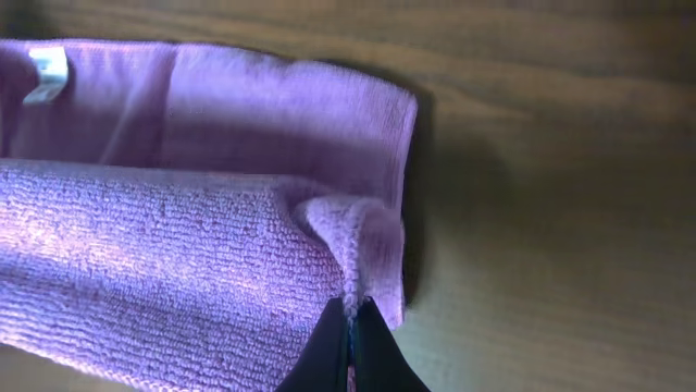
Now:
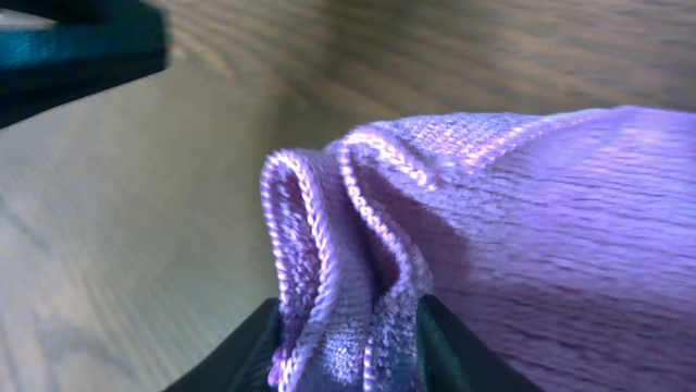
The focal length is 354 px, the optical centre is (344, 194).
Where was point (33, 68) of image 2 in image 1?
moved
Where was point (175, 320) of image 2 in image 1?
out of view
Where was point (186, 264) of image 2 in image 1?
out of view
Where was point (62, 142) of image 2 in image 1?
out of view
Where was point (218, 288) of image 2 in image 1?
out of view
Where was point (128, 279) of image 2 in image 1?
out of view
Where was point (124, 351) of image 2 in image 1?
out of view
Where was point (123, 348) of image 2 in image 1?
out of view
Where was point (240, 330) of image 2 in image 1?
on the gripper
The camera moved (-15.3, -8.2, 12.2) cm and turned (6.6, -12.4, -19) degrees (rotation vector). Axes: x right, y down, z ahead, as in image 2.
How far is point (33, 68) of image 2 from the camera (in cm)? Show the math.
Same point in image 1: it moved, so can't triangulate
Estimated depth ~ 7.8 cm
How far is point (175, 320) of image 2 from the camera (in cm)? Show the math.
Same point in image 1: out of view, so can't triangulate
Estimated depth ~ 19.6 cm
